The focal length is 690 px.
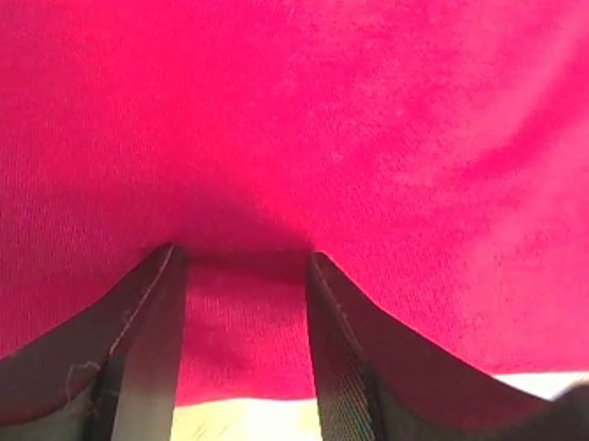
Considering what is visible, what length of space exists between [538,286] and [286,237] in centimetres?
6.9

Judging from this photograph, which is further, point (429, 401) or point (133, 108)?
point (133, 108)

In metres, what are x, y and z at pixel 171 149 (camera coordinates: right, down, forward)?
(-0.023, -0.014, 0.130)

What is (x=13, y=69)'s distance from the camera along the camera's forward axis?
114 millimetres

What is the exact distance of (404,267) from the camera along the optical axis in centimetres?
16.1

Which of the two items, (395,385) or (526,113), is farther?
(526,113)

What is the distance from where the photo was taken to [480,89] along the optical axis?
0.142 meters

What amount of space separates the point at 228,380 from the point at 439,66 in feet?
0.278

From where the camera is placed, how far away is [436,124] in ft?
0.470

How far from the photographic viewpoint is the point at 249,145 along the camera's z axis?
135mm

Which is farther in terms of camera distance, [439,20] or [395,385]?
[439,20]

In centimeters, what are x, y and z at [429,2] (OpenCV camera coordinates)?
(2.5, -4.1, 13.0)

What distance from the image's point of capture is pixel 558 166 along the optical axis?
0.519 feet

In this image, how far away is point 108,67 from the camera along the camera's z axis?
11.9 cm

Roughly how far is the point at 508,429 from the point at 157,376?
0.075 meters

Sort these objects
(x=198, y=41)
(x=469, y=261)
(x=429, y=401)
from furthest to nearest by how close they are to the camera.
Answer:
1. (x=469, y=261)
2. (x=198, y=41)
3. (x=429, y=401)

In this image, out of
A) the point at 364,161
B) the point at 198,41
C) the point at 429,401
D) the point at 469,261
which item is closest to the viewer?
the point at 429,401

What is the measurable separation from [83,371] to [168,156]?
2.31 inches

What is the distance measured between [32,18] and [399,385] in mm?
82

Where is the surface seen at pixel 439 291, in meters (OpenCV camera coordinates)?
(0.034, 0.017, 0.168)

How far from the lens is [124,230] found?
0.137 m

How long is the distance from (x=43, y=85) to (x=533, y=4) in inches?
3.73

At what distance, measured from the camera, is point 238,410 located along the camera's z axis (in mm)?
192
